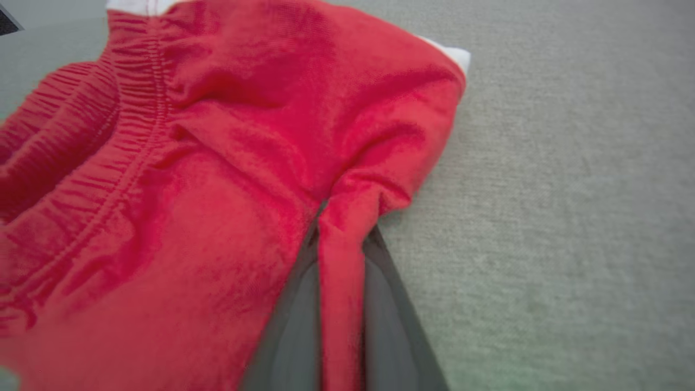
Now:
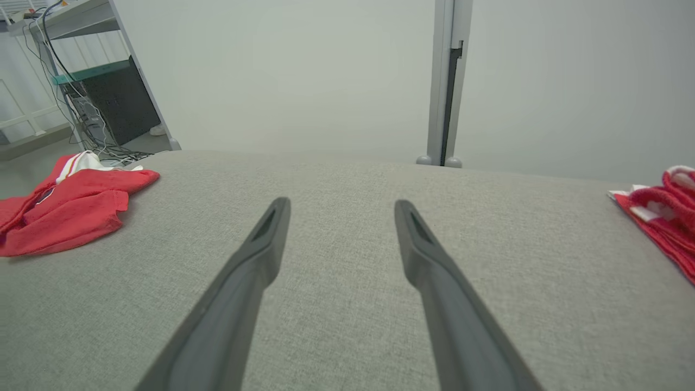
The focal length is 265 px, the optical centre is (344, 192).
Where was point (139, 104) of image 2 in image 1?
out of view
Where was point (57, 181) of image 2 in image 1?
out of view
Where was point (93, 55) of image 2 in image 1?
out of view
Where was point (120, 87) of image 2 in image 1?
out of view
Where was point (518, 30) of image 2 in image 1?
out of view
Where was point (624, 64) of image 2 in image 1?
out of view
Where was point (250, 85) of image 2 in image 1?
out of view
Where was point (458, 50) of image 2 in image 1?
out of view
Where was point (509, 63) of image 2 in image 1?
out of view
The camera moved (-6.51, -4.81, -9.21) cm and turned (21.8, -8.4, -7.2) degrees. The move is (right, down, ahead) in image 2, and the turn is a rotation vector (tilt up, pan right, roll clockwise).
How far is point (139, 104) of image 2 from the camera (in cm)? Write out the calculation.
Same point in image 1: out of view, so can't triangulate
Estimated depth ≈ 183.0 cm
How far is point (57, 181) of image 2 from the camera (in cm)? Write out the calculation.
Same point in image 1: out of view, so can't triangulate
Estimated depth ≈ 35.5 cm
